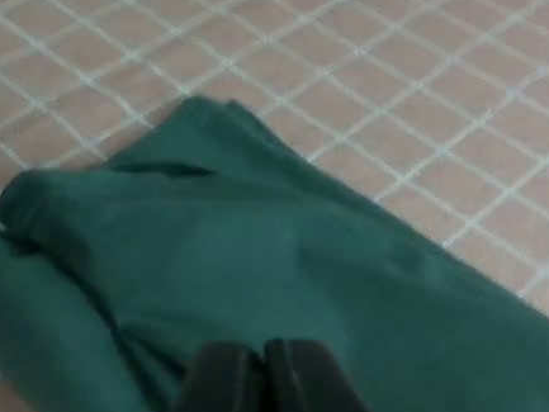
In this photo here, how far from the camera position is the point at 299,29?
30.99 inches

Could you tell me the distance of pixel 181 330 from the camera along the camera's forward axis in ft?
1.698

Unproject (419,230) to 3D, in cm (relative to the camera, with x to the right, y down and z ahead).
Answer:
(8.1, 1.3, 65.0)

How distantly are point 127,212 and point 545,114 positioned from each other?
314 mm

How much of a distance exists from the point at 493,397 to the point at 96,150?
0.291 meters

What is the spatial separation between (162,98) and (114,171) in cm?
11.0

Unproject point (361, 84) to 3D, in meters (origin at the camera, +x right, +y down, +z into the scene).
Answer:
(0.057, -0.079, 0.745)

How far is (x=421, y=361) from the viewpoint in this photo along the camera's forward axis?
0.519m

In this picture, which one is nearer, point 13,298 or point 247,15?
point 13,298

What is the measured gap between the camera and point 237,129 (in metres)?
0.683

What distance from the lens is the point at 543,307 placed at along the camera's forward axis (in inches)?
24.25

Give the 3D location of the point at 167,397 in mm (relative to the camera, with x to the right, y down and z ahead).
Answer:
(-46, 82, 499)

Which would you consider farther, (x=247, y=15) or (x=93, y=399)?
(x=247, y=15)

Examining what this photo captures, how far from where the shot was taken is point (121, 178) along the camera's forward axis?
1.986ft

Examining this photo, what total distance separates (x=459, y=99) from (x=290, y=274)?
244 mm

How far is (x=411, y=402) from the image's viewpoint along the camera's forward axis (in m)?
0.505

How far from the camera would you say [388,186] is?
675mm

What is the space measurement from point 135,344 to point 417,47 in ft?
1.146

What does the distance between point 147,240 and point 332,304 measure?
3.61 inches

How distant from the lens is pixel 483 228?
65.6 cm
